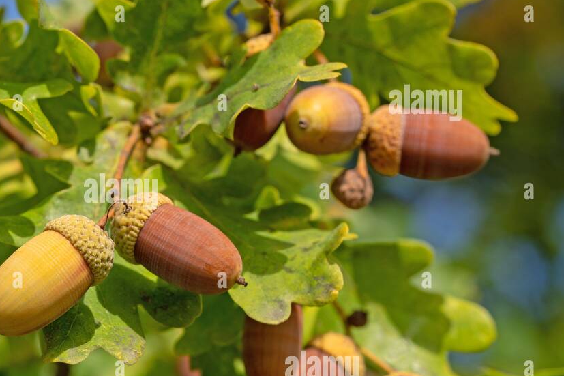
- Actual length of the cluster of acorns at (x=363, y=128), please.
[1] 57 mm
[2] 35 mm
[3] 22 mm
[4] 13 mm
- [1] 57 mm
- depth from camera for the cluster of acorns at (x=363, y=128)
[1] 208 mm
[2] 320 mm
- [2] 320 mm
